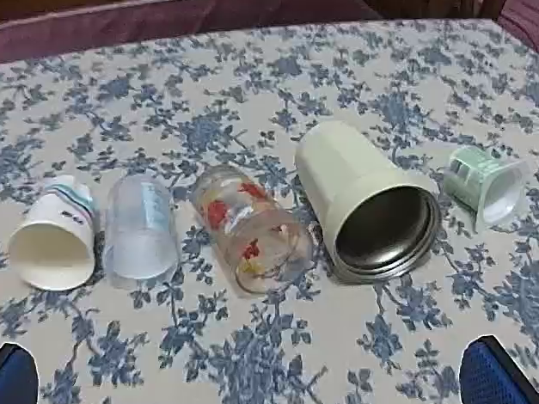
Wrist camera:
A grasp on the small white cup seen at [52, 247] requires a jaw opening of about 2.4 inches.
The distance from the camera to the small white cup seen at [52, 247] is 15.5 inches.
